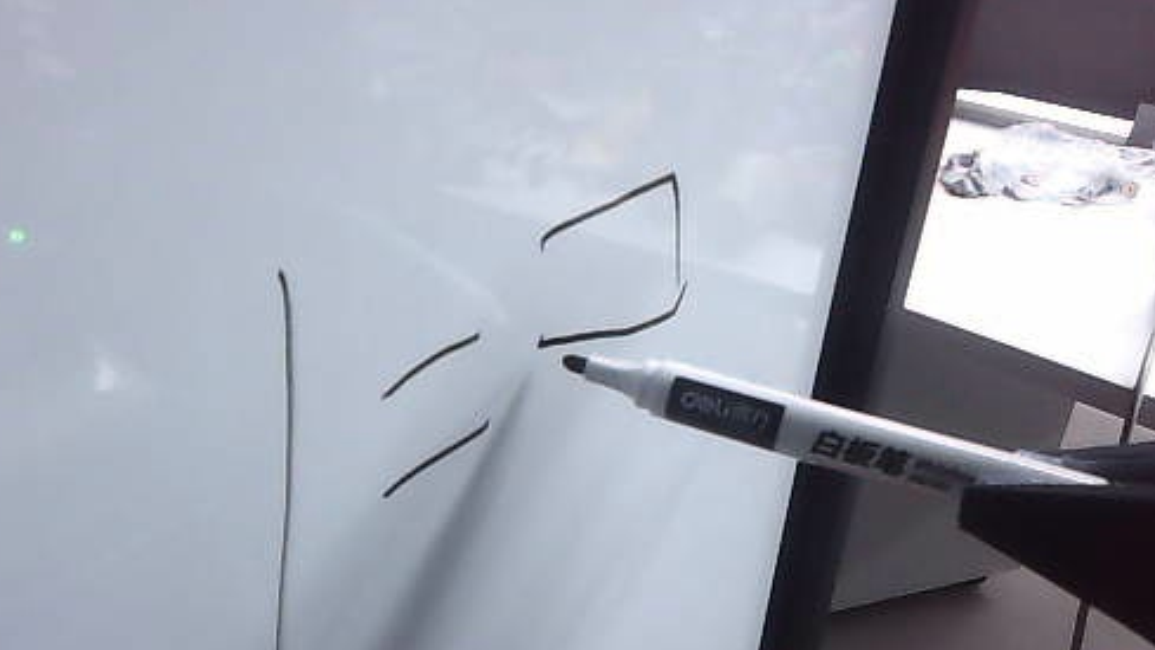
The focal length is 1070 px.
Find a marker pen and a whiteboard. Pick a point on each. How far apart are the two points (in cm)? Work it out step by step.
Marker pen: pixel (818, 433), depth ≈ 26.1 cm
Whiteboard: pixel (194, 204), depth ≈ 19.3 cm
Gap across the image ≈ 13.8 cm
Depth gap = 26.1 − 19.3 = 6.8 cm
Straight-line distance = √(gap across the image² + depth gap²) = √(13.8² + 6.8²) = 15.4 cm
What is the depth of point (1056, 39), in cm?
133.8
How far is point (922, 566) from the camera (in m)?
1.725
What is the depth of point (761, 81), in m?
0.328
